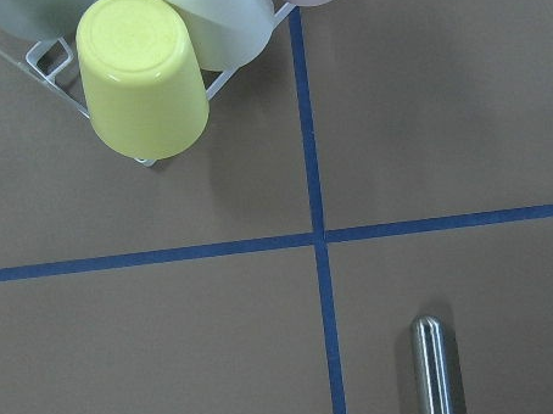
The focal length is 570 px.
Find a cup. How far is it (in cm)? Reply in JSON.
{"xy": [146, 96], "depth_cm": 30.6}
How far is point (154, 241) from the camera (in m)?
0.443
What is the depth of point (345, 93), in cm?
45.1
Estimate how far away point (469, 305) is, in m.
0.433
